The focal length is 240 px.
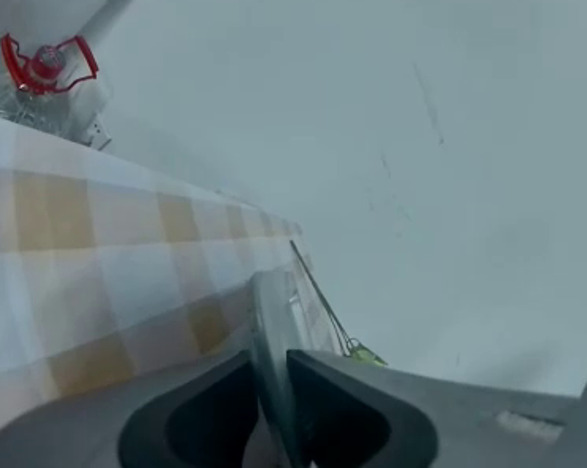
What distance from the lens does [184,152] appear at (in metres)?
0.44

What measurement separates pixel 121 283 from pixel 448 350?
829 mm

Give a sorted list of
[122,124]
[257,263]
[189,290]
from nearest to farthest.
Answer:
[189,290] → [257,263] → [122,124]

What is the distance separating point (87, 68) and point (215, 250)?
54.4cm

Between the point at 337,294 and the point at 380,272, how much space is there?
11.2 centimetres

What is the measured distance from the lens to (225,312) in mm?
151

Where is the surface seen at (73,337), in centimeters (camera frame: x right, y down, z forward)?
(-7.5, 3.7, 5.9)

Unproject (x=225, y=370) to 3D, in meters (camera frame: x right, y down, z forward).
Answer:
(-0.024, 0.050, 0.078)

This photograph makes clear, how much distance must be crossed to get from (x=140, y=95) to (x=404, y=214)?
0.60 m

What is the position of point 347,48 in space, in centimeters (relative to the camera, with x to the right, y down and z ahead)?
(10.0, -32.1, 35.4)

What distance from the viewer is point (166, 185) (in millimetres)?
134

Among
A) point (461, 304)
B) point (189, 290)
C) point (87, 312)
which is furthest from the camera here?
point (461, 304)

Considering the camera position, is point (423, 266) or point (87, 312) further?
point (423, 266)

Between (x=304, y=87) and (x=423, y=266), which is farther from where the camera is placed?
(x=423, y=266)

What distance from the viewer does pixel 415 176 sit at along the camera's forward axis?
17.16 inches

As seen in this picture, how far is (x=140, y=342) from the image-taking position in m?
0.08

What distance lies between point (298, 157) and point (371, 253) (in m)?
0.25

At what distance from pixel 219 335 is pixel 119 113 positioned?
541 mm

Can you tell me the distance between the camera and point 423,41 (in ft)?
1.10

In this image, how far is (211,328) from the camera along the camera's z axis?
0.434ft

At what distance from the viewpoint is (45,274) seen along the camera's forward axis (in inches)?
2.21

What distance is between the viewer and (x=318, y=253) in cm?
51.7

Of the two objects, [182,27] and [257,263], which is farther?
[182,27]
